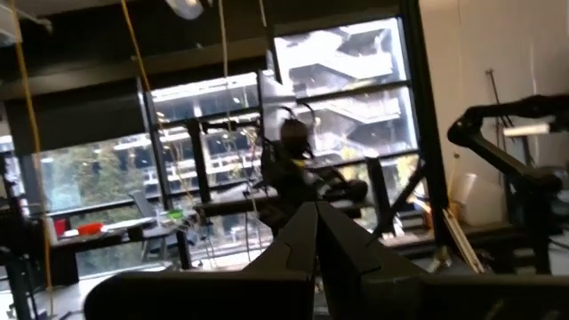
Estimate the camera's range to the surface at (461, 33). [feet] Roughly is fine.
10 feet.
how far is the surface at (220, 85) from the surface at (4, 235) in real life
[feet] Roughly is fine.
About 7 feet, straight-line.
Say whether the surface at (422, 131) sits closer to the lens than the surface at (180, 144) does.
yes
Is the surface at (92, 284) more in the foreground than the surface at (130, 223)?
no
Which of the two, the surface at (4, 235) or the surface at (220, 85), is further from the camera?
The surface at (220, 85) is the farther one.
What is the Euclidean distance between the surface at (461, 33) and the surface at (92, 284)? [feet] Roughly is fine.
The distance is about 16 feet.
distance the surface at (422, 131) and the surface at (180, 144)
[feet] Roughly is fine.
Close to 10 feet.
